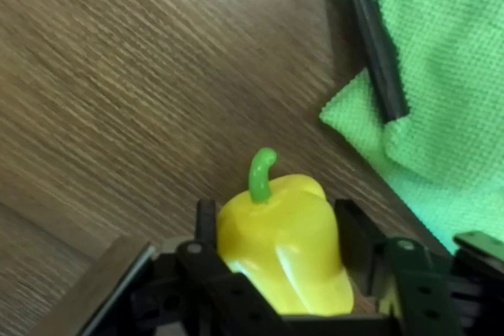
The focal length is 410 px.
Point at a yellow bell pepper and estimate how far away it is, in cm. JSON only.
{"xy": [285, 248], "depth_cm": 14.3}
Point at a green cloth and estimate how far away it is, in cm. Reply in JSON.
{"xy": [477, 104], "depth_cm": 13.4}
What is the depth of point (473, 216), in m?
0.157
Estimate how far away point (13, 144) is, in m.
0.178
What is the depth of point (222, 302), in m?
0.091
